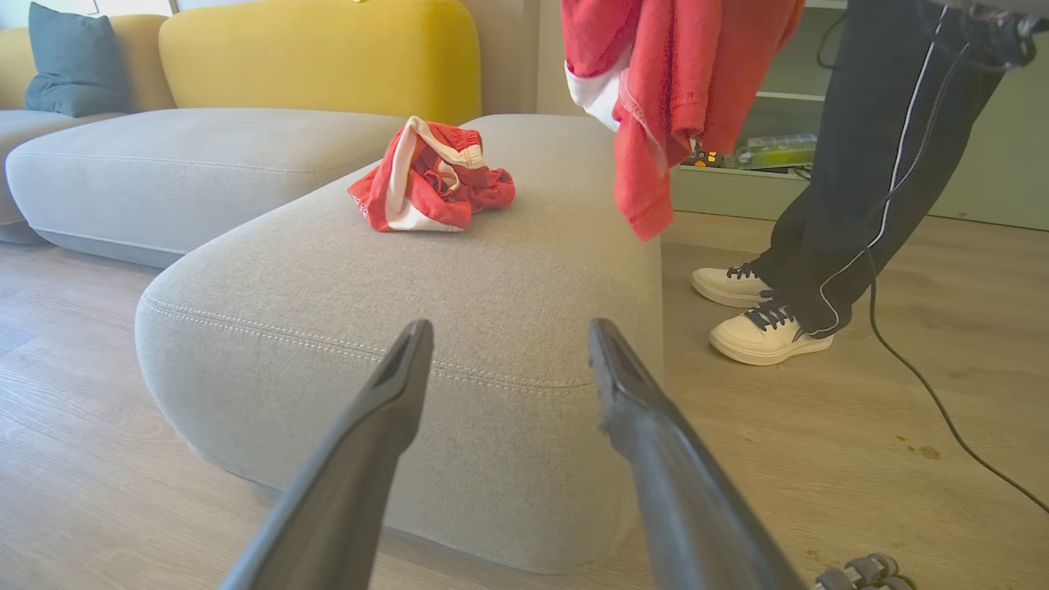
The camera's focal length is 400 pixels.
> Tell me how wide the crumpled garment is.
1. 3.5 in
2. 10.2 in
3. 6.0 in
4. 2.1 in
3
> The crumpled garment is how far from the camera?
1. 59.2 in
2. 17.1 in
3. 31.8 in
2
